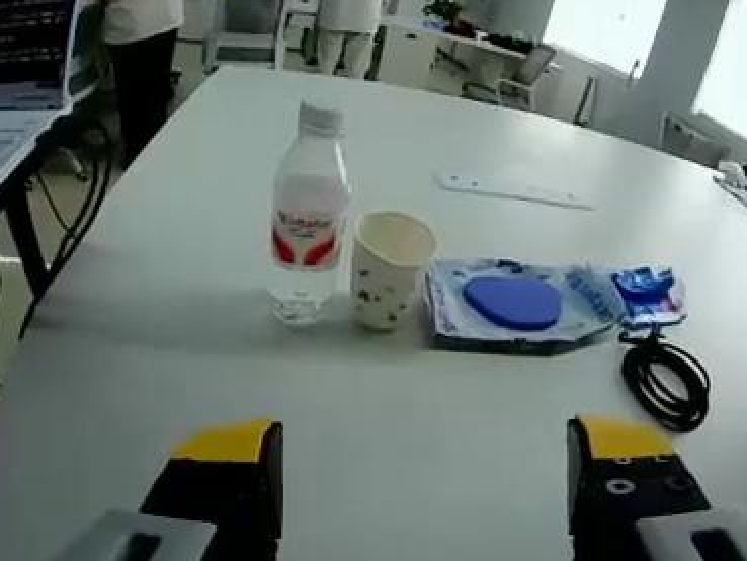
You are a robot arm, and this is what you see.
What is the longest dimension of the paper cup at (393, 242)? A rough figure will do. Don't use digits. Ninety-nine millimetres
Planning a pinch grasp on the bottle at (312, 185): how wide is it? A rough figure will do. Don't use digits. Forty-seven millimetres
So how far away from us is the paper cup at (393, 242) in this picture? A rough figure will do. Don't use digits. Three hundred fifty-four millimetres
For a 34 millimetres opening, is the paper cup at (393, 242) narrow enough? No
